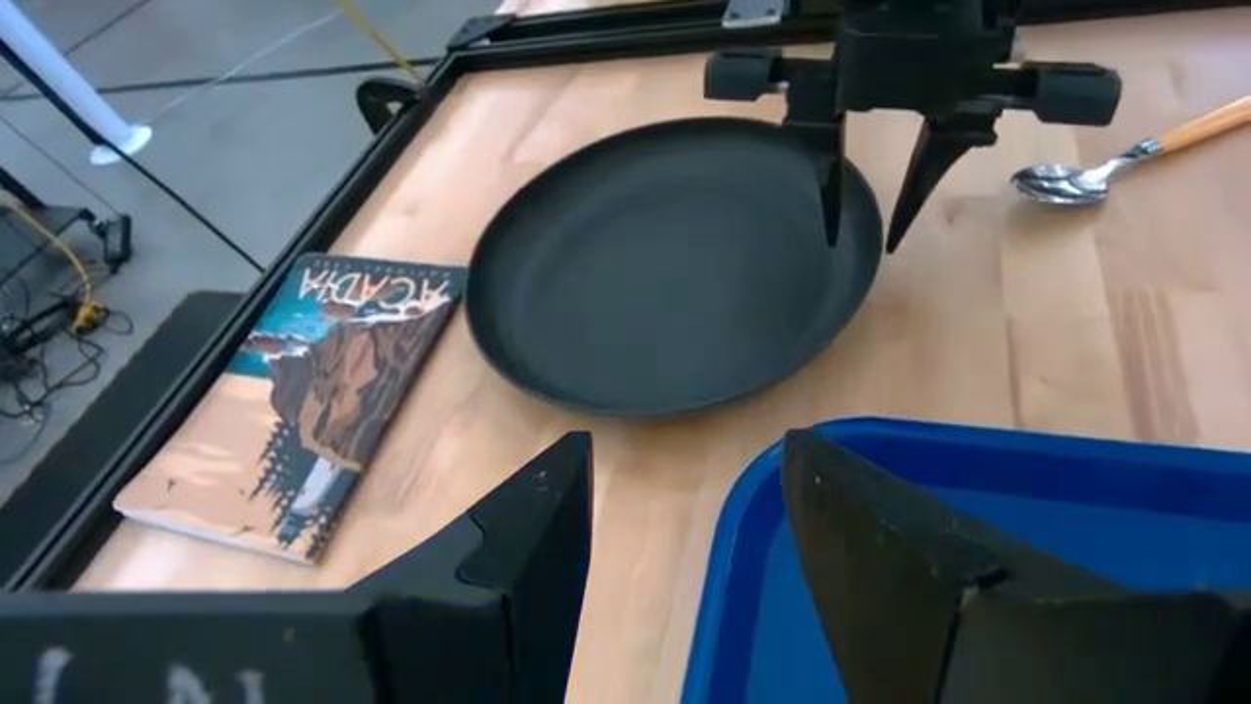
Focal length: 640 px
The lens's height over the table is 0.289 m.
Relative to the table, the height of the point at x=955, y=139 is 0.091 m.
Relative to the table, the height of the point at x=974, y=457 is 0.016 m.
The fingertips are 0.191 m off the table.
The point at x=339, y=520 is 0.000 m above the table.
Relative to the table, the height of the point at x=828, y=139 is 0.092 m.
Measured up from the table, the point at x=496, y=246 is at 0.027 m.
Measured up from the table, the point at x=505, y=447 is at 0.000 m.
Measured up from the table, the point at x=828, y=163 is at 0.080 m.
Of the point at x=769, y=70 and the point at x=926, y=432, the point at x=926, y=432 is lower.
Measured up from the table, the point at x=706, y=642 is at 0.020 m.
